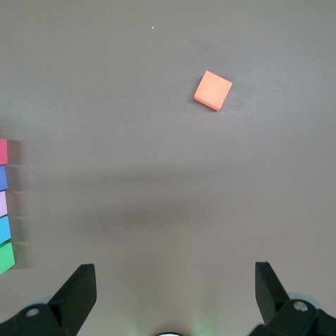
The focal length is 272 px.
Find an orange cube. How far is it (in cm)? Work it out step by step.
Location: (213, 90)
Edges: (198, 83), (226, 97)
Size in pixels = √((226 − 198)² + (97 − 83)²) = 31 px
True size ≈ 6.5 cm
Distance from the camera = focal length × true size ÷ size in pixels = 272 × 6.5 ÷ 31 = 57.0 cm
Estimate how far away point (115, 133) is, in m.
0.65
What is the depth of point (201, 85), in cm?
56.9
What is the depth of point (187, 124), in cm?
63.9
